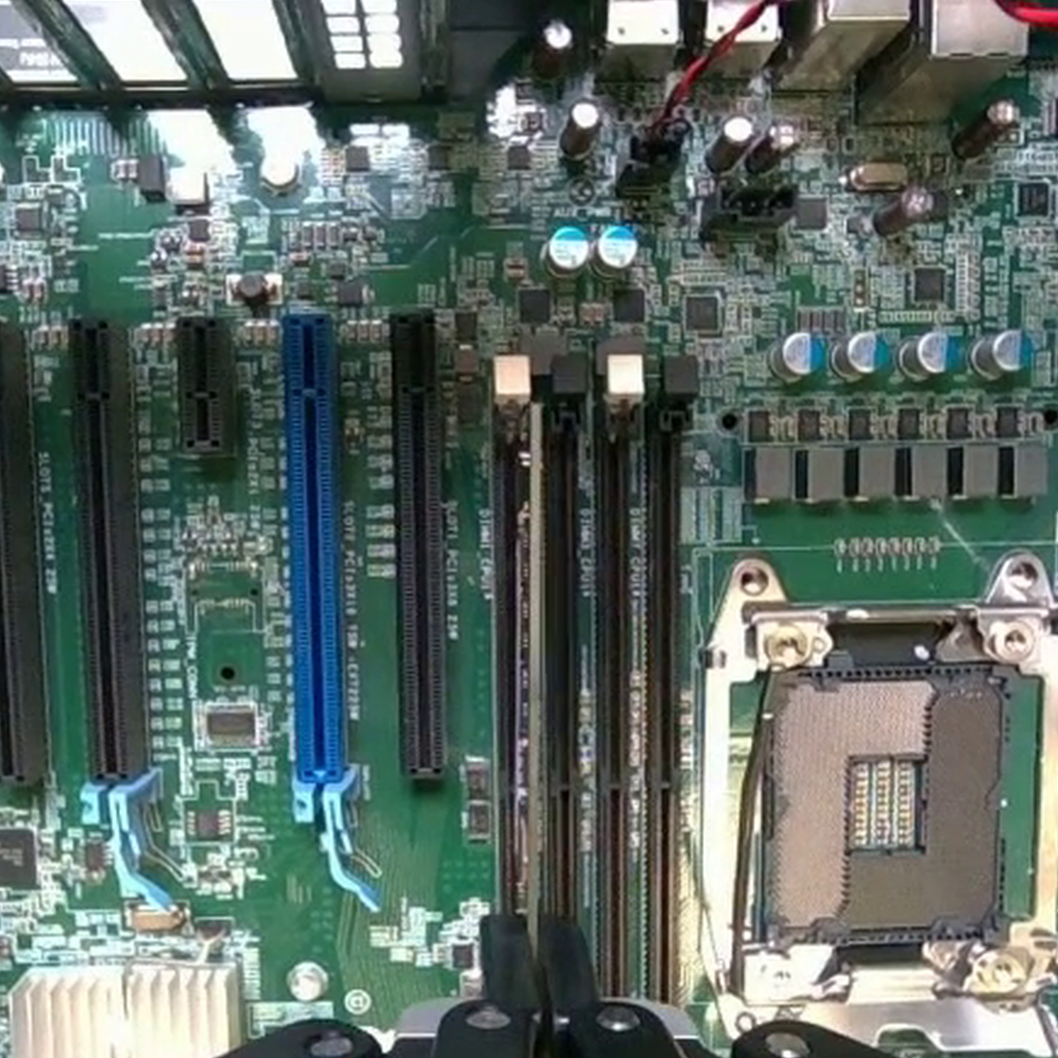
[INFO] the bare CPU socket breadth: 5.0 centimetres.
